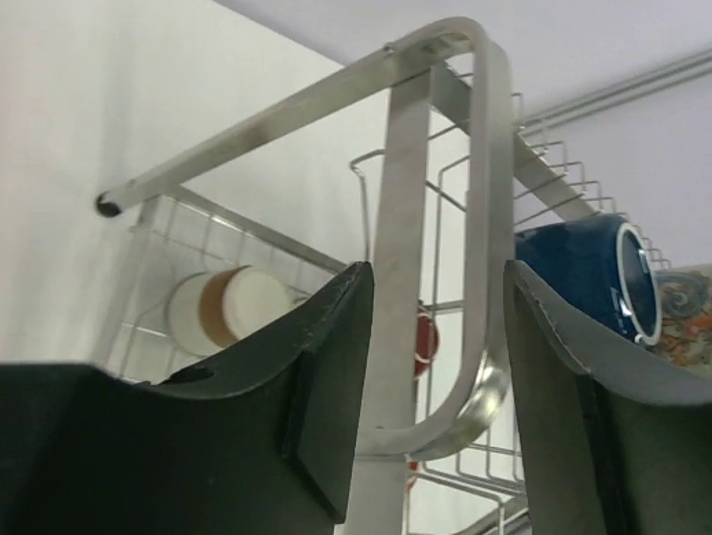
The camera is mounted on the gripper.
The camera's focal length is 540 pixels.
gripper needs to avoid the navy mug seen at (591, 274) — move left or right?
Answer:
Left.
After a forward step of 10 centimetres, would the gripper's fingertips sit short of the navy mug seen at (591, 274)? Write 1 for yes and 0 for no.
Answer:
0
